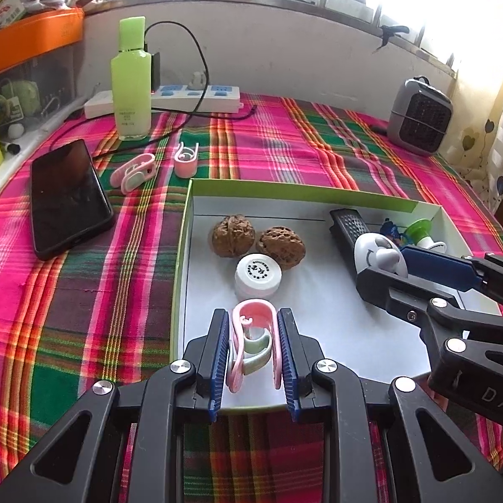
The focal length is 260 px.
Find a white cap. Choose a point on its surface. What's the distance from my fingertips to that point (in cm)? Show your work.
Where the fingertips would meet: at (251, 318), depth ≈ 13.1 cm
White cap: at (258, 276), depth ≈ 14.7 cm
Ahead = object depth - fingertip depth = 14.7 - 13.1 = 1.6 cm
Right of the fingertips ≈ 0.4 cm
Down from the fingertips ≈ -2.0 cm
Straight-line distance = √(ahead² + right² + down²) = √(1.6² + 0.4² + (-2.0)²) = 2.6 cm
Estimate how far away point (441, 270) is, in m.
0.125
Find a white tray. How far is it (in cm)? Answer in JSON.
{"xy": [335, 335], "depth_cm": 14.9}
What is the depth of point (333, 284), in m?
0.173
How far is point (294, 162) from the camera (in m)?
0.273
